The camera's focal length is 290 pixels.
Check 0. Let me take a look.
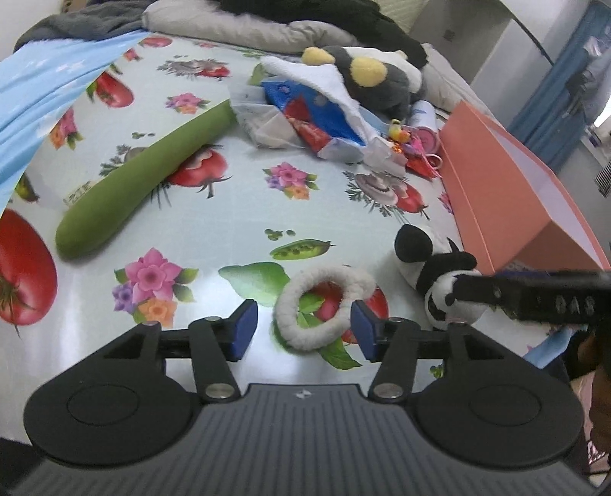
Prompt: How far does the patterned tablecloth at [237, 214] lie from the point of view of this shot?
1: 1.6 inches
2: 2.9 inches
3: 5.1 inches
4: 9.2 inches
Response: 4: 9.2 inches

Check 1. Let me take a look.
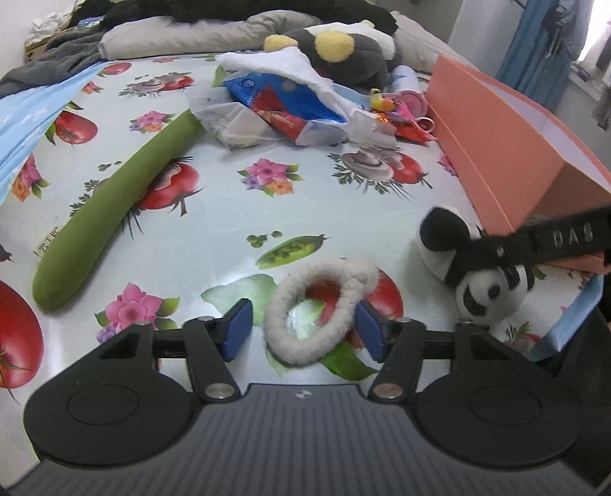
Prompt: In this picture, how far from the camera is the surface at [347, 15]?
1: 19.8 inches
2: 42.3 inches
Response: 1: 19.8 inches

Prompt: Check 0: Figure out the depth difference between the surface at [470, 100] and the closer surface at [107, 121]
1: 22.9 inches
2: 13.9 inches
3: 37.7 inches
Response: 1: 22.9 inches

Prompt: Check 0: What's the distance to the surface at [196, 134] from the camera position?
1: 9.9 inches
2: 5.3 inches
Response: 1: 9.9 inches

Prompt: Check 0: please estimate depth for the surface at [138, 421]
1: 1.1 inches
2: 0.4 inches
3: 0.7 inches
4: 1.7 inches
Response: 4: 1.7 inches

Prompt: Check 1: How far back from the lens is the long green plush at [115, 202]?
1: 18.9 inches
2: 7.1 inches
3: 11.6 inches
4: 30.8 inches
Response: 2: 7.1 inches

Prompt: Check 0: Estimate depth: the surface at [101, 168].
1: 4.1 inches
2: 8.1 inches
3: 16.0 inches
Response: 2: 8.1 inches

